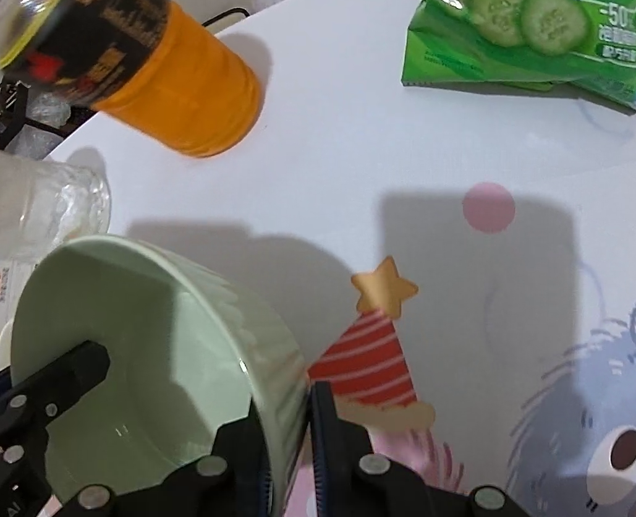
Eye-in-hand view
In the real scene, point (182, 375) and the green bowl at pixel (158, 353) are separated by 0.6in, point to point.
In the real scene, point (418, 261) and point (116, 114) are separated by 6.1in, point to point.
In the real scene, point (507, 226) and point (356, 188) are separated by 2.9in, point to point.
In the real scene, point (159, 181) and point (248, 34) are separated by 4.4in, point to point.
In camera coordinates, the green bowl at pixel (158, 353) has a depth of 5.8in.
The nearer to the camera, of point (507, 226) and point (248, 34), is point (507, 226).
